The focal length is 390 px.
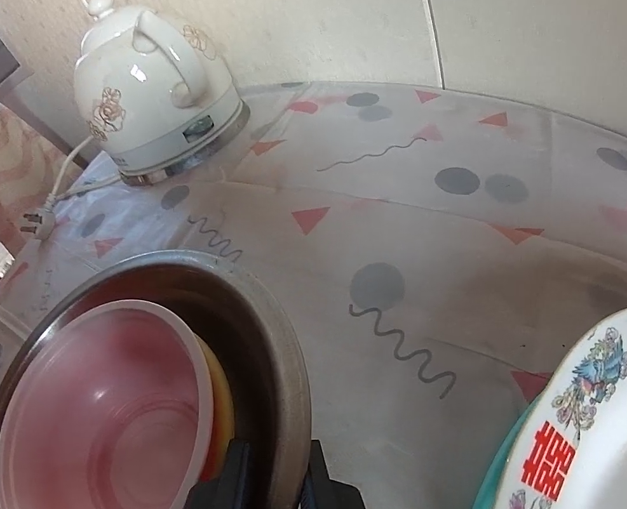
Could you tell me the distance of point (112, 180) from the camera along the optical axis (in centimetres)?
39.9

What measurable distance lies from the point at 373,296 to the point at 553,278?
0.338 feet

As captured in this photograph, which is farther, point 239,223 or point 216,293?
point 239,223

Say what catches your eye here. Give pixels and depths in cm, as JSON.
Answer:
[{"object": "teal dish", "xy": [492, 475], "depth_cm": 12.6}, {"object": "white ceramic electric kettle", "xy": [148, 94], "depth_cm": 29.8}, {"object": "steel bowl", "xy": [282, 361], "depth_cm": 12.0}, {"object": "translucent pink plastic bowl", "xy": [110, 412], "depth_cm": 15.5}]

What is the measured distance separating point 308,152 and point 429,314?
17.9cm

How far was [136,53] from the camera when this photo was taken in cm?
27.9

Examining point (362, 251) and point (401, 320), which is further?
point (362, 251)

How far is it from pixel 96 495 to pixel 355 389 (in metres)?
0.133

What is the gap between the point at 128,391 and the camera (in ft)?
0.514

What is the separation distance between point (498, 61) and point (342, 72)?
0.160 meters

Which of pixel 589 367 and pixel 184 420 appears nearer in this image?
pixel 589 367

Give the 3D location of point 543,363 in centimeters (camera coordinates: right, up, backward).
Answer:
(11.1, -4.5, -15.9)

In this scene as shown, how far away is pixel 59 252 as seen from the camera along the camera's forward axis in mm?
342

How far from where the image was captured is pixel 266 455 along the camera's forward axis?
10.8cm

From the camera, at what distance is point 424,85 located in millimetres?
360

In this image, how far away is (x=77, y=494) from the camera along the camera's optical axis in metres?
0.127

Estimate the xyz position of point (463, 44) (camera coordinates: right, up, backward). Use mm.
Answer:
(139, 202, -307)

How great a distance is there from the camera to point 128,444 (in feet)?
0.493
